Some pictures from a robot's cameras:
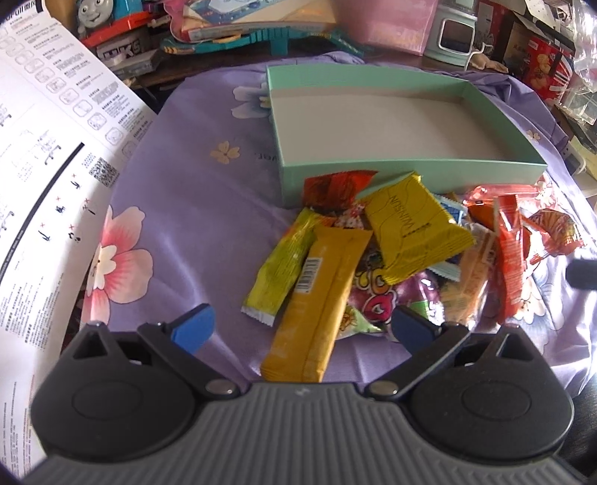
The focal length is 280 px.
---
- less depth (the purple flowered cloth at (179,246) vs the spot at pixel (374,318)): spot at pixel (374,318)
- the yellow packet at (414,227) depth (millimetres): 195
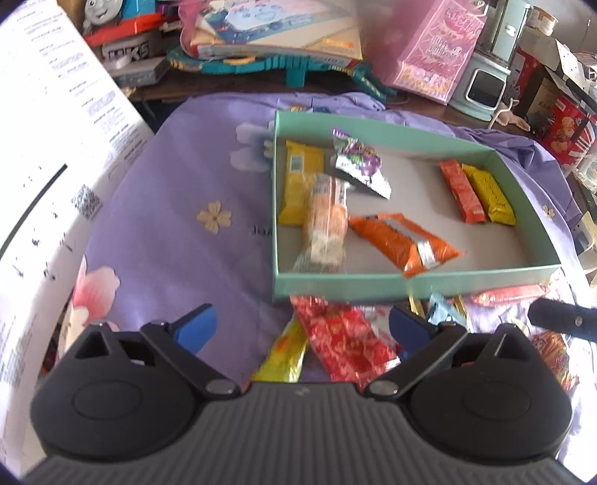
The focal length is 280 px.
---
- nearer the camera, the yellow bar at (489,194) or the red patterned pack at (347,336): red patterned pack
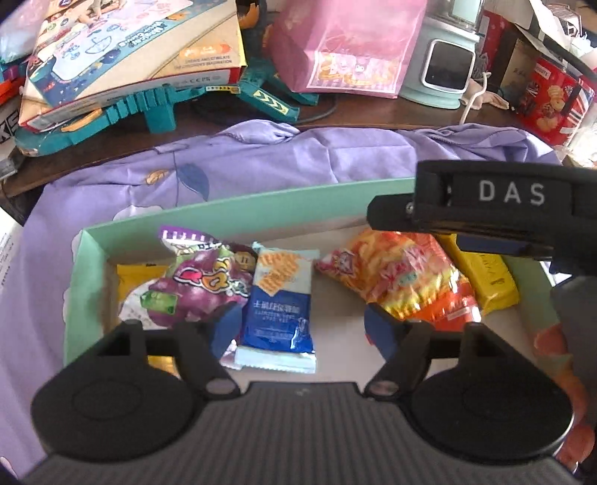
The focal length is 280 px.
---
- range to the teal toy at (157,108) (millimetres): 299
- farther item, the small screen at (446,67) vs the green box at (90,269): small screen
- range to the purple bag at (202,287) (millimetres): 174
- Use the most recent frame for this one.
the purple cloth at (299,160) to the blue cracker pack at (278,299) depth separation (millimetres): 113
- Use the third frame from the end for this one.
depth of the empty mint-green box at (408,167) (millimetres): 254
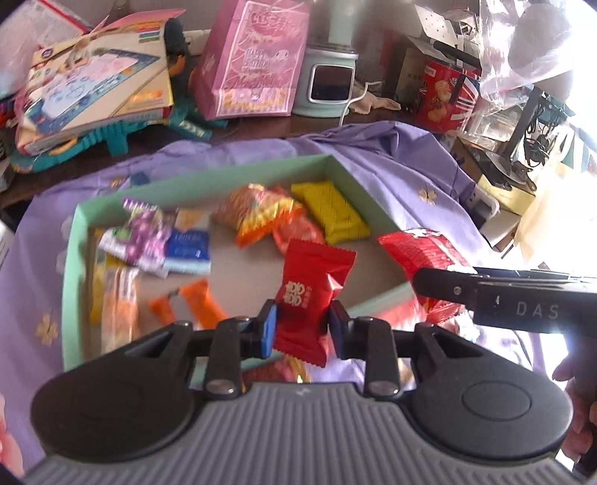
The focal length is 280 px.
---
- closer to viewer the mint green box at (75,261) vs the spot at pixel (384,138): mint green box at (75,261)
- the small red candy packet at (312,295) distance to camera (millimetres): 146
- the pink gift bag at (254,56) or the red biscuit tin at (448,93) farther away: red biscuit tin
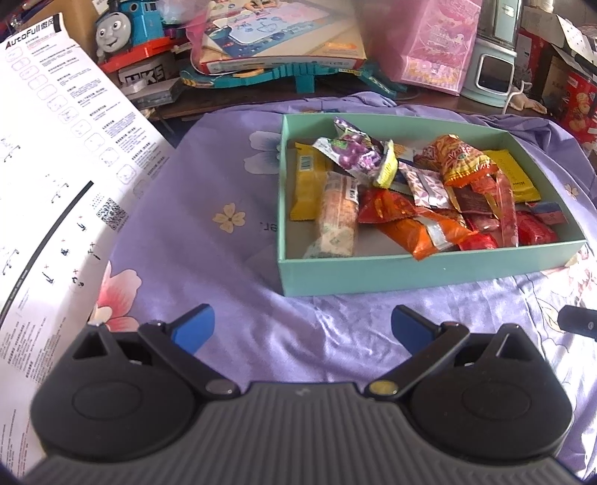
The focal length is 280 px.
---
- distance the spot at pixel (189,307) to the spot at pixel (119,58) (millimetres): 548
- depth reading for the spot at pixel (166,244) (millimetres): 291
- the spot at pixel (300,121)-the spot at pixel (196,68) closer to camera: spot at pixel (300,121)
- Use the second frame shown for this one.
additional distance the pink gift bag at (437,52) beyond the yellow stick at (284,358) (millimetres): 235
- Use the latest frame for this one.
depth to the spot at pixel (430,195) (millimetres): 286
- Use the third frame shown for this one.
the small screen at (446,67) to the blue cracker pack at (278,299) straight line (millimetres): 493
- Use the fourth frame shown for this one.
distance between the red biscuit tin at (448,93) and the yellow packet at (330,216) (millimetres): 631
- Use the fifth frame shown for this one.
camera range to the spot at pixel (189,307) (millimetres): 243
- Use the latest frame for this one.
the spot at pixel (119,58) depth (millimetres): 397
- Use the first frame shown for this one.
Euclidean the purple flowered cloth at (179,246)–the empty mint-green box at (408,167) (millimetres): 238
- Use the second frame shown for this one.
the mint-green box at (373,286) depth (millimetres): 223
